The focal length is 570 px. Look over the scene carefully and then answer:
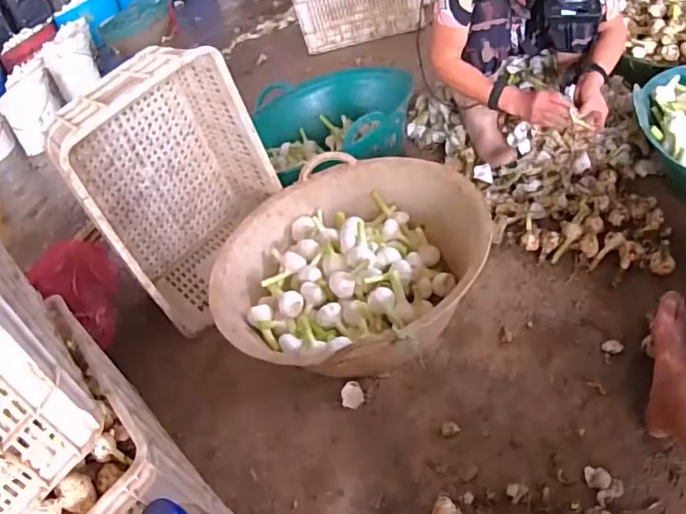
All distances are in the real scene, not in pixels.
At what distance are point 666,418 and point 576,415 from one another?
15.0 cm

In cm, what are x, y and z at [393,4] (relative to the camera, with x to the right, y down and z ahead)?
(18.5, -114.8, 238.5)

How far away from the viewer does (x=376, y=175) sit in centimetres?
125.0

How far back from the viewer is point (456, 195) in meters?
1.10

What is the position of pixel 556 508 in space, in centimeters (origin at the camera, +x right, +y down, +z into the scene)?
(30.3, 36.7, 72.5)

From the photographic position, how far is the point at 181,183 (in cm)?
141.1

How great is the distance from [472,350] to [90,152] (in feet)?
3.11

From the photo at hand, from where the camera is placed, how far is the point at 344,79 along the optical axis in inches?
69.56

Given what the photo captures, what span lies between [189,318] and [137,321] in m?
0.33

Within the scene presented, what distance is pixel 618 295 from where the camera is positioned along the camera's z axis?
0.98 m

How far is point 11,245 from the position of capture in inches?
91.56

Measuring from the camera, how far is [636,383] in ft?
2.73

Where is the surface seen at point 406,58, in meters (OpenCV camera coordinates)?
(0.230, -0.803, 2.180)

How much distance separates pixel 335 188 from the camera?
1.29m

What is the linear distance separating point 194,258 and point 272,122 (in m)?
0.58

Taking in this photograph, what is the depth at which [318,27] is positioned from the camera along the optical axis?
2.49 meters
